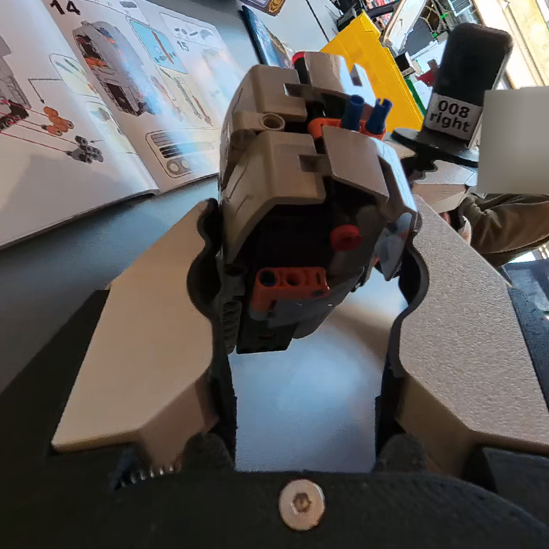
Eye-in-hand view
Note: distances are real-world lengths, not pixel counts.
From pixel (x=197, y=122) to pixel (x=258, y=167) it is 15.2 cm.
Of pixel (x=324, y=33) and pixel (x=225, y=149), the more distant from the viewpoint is pixel (x=324, y=33).
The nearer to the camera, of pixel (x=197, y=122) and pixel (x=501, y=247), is pixel (x=197, y=122).
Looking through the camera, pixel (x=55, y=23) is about 17.5 cm away.
